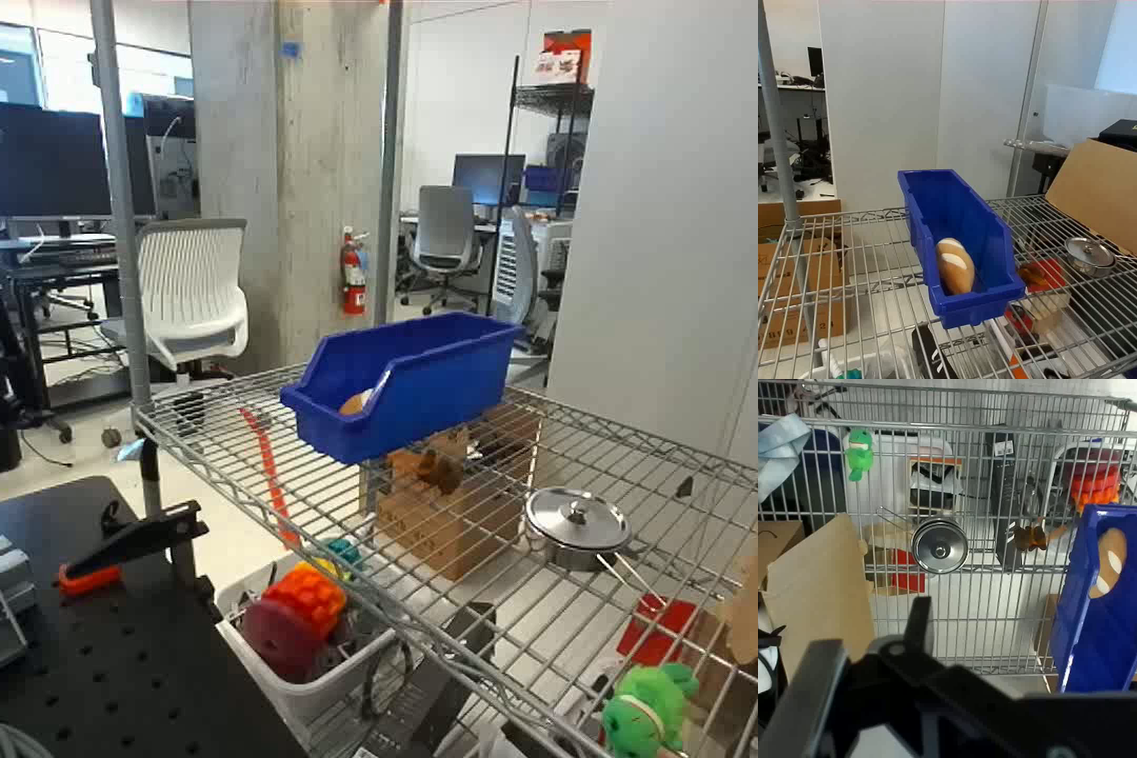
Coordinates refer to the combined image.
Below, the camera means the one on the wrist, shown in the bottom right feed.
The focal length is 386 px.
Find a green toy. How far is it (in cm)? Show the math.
Pixel: (860, 455)
Endpoints: (845, 455), (873, 455)
Apparent size = 873 - 845 = 28 px
Actual size ≈ 4.1 cm
Distance = focal length × actual size / apparent size = 386 × 4.1 / 28 = 56.5 cm
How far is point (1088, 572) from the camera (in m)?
0.600
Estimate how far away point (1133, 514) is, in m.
0.627
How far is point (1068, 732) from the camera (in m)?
0.077
